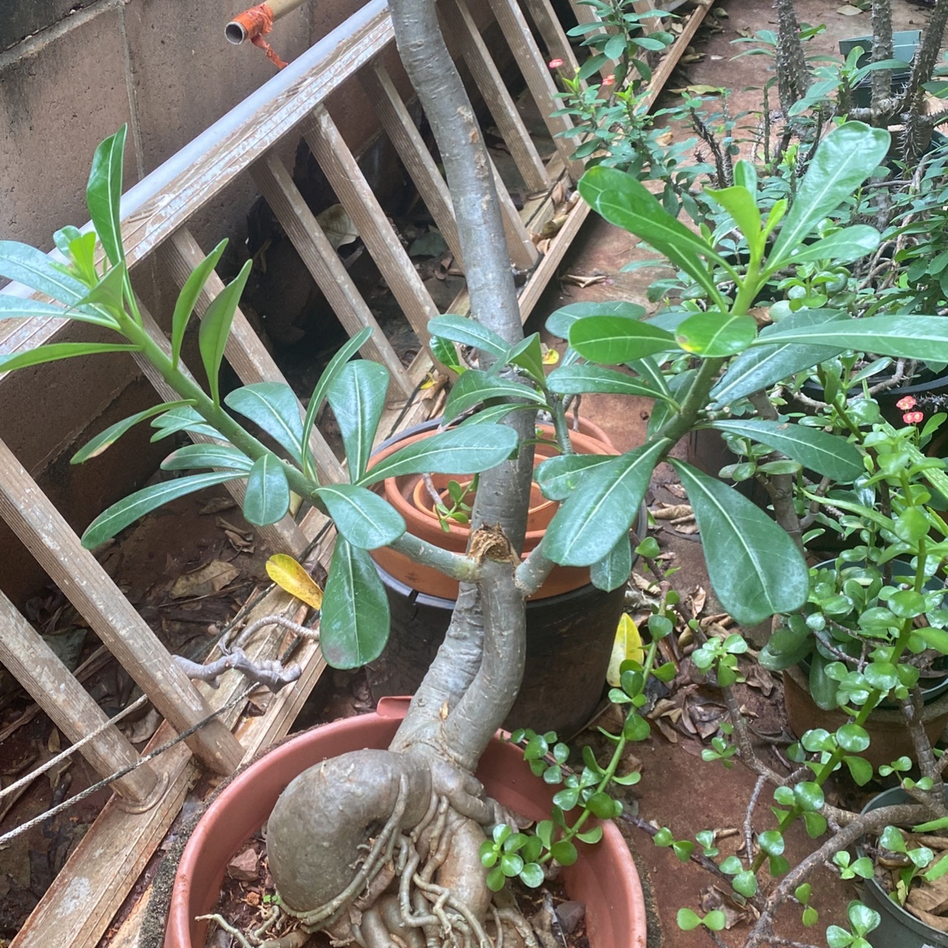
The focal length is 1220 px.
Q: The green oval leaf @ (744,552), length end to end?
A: It measures roughly 0.124 m.
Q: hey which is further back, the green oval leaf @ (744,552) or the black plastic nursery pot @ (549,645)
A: The black plastic nursery pot, I'd say.
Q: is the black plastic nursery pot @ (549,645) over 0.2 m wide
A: yep
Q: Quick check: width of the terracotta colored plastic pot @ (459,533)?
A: Roughly 0.250 m.
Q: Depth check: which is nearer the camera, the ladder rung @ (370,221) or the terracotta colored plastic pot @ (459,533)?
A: The terracotta colored plastic pot is closer.
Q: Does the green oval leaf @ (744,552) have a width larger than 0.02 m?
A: yep
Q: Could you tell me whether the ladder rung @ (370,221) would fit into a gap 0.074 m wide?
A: yep
